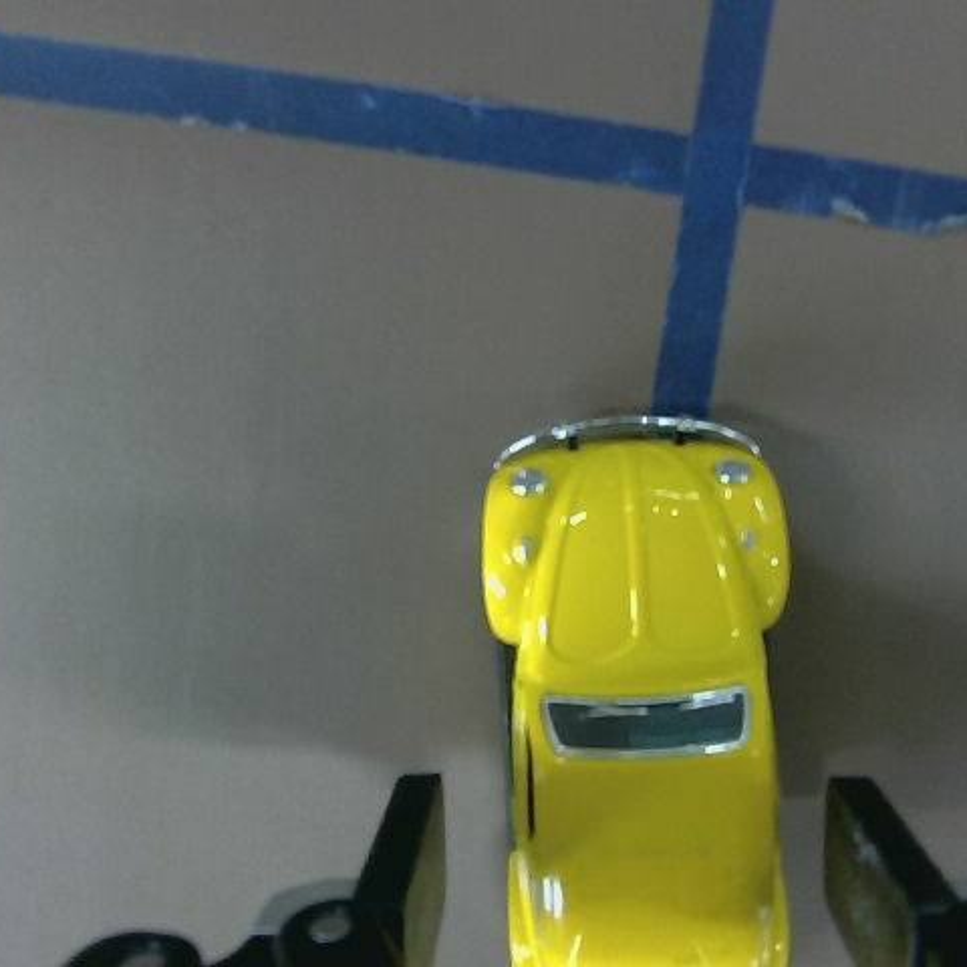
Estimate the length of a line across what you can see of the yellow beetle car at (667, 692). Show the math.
Actual size ≈ 3.7 cm
Opposite edges: (508, 692), (768, 692)
Apparent size = 768 − 508 = 260 px
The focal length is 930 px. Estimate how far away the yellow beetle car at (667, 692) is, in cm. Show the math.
Distance = focal length × actual size ÷ apparent size = 930 × 3.7 ÷ 260 = 13.2 cm
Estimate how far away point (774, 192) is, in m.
0.156
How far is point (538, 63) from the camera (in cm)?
15.2
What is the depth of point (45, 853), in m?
0.170
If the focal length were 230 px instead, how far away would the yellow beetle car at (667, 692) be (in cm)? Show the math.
Distance = focal length × actual size ÷ apparent size = 230 × 3.7 ÷ 260 = 3.3 cm
